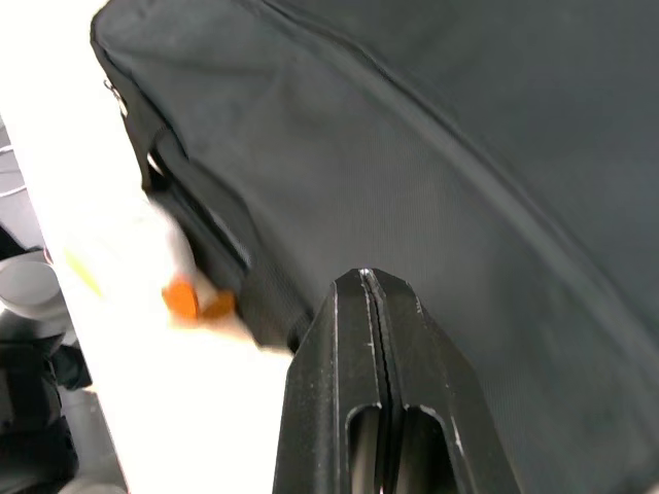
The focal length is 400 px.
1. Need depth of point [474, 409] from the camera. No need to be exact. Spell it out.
two inches
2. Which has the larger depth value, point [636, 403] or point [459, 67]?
point [459, 67]
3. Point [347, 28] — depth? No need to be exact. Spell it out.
seven inches
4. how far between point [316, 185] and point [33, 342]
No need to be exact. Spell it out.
fifteen inches
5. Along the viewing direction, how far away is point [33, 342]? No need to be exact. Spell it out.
sixteen inches
